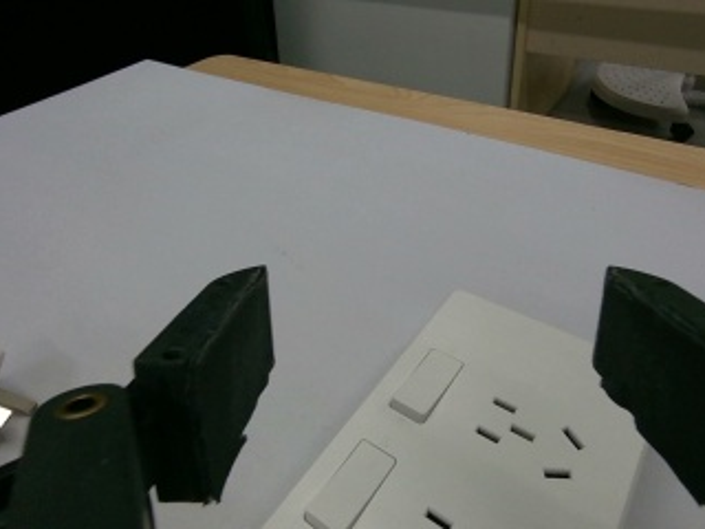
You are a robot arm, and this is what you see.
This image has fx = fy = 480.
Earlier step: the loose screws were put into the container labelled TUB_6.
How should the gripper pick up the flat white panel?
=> Hold it gently by opposite edges
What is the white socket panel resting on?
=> The pale tabletop
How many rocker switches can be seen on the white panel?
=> Two
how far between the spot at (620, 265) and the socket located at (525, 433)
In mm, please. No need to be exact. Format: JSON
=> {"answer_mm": 129}
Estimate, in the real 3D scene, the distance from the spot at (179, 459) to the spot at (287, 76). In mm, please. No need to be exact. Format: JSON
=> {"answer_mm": 522}
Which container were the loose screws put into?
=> TUB_6
